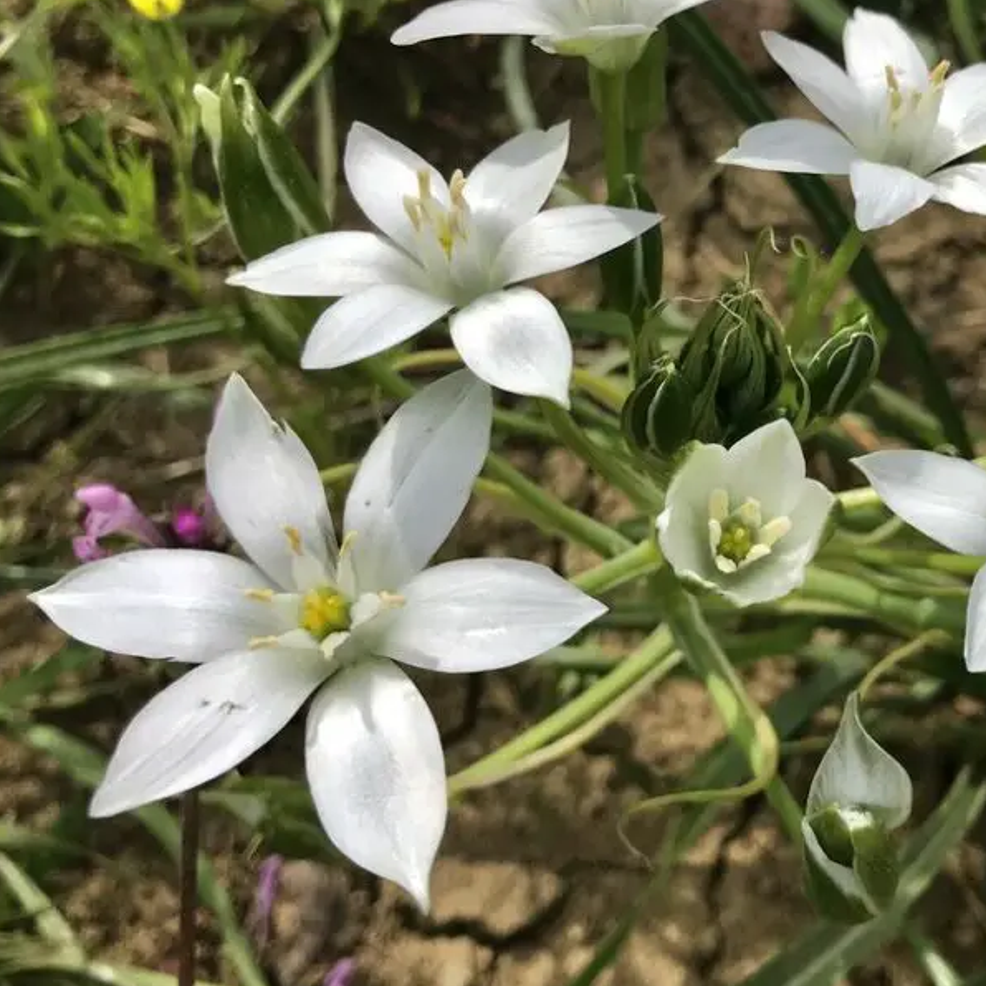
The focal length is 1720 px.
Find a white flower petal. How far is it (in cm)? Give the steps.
Pixel: (379, 775)
Edges: (354, 667), (421, 907)
Apparent span = √((421 - 354)² + (907 - 667)²) = 249 px
Physical span ≈ 1.8 cm
Distance = focal length × physical span / apparent span = 1720 × 1.8 / 249 = 12.4 cm
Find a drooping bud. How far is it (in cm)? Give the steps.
Pixel: (854, 824)
Edges: (847, 922), (856, 695)
Apparent span = √((856 - 847)² + (922 - 695)²) = 227 px
Physical span ≈ 1.7 cm
Distance = focal length × physical span / apparent span = 1720 × 1.7 / 227 = 12.9 cm
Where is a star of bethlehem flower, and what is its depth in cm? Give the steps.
Pixel: (321, 621)
Edges: (93, 799), (485, 452)
Apparent span = √((485 - 93)² + (799 - 452)²) = 524 px
Physical span ≈ 3.9 cm
Distance = focal length × physical span / apparent span = 1720 × 3.9 / 524 = 12.8 cm
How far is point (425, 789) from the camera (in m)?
0.12
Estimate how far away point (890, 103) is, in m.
0.15
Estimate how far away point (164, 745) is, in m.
0.12
